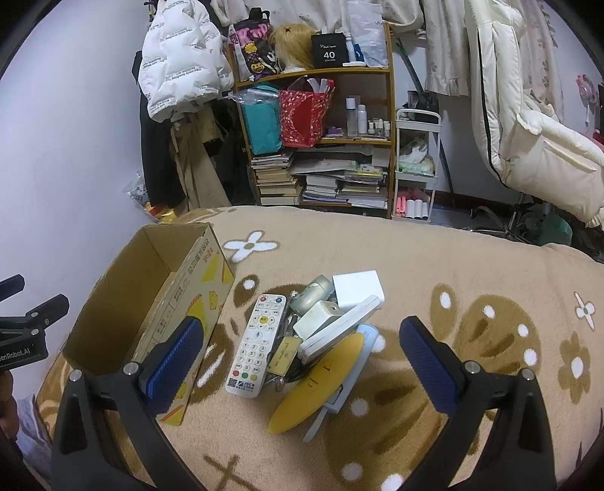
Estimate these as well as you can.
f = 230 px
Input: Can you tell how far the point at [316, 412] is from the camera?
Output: Roughly 8.0 inches
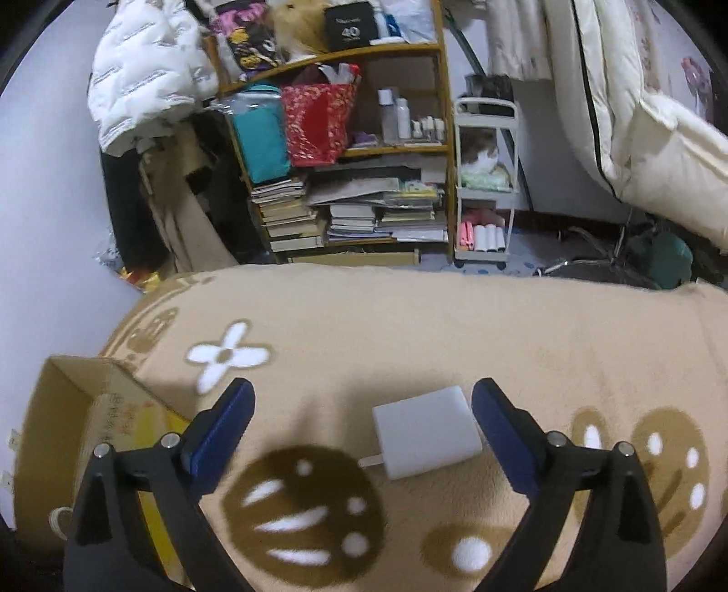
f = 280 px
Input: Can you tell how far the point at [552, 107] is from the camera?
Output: Roughly 27.1 inches
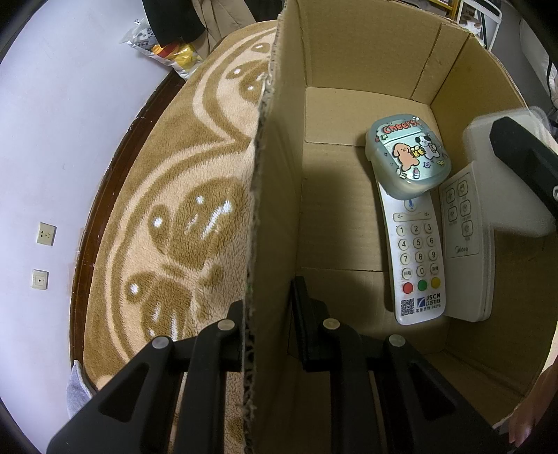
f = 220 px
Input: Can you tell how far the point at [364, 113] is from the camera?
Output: Roughly 6.3 inches
